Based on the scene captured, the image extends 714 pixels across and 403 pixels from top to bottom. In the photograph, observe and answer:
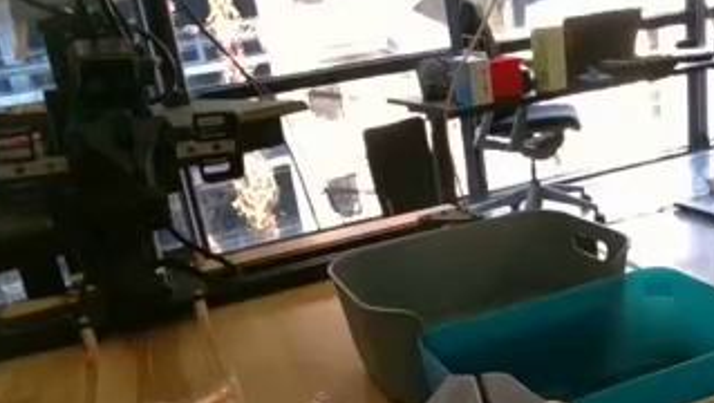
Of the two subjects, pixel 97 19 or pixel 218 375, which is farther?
pixel 97 19

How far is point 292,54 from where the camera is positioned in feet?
11.995

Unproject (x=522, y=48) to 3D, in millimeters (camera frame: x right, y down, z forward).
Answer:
(869, -790, 3802)

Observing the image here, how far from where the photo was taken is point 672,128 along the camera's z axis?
12.729ft

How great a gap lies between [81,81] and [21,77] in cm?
322.1

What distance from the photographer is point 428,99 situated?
269.2cm

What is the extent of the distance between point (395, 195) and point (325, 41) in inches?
32.49

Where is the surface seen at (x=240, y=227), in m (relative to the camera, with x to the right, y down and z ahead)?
(-0.572, 0.136, 3.718)

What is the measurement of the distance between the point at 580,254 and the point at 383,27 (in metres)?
3.257

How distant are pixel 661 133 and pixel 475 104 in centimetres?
193.4

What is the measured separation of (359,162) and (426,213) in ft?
9.459

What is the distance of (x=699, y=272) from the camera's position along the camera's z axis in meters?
2.676

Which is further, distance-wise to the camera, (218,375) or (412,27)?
(412,27)

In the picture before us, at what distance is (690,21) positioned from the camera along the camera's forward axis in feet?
13.067

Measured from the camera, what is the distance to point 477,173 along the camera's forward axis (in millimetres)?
3613

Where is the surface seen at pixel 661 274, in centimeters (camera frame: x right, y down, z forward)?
(20.1, 4.7, 46.1)

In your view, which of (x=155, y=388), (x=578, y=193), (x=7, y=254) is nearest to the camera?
(x=155, y=388)

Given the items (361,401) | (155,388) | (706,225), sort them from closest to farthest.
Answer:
1. (361,401)
2. (155,388)
3. (706,225)

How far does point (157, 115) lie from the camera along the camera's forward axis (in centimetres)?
60.5

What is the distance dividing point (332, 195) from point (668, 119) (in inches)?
73.09

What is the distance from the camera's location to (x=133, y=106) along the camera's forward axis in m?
0.599

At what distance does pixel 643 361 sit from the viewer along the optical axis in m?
0.470

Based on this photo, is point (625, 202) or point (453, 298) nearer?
point (453, 298)
